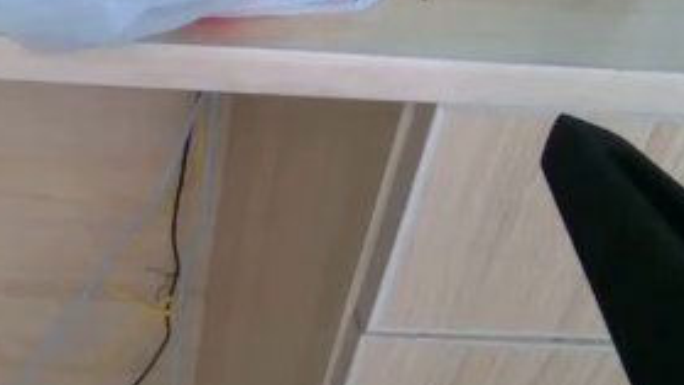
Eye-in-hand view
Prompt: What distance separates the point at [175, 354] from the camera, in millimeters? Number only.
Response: 1053

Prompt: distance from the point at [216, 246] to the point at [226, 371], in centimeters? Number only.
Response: 15.4

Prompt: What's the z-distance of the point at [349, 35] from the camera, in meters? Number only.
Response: 0.311

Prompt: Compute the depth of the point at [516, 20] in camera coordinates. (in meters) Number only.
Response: 0.351

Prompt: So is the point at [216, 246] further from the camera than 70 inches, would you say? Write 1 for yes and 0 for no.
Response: 0

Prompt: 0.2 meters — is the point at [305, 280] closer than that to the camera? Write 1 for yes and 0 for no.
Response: 0

